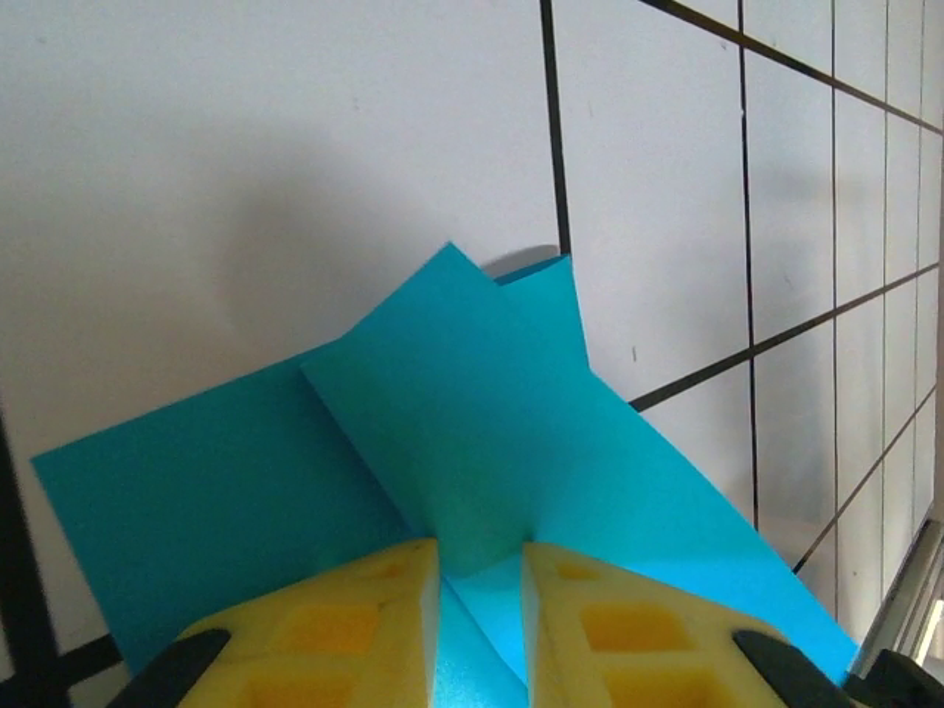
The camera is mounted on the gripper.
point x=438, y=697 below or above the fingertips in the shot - below
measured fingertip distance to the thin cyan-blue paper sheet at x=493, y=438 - 2.1 cm
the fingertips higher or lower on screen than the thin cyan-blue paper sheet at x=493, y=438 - lower
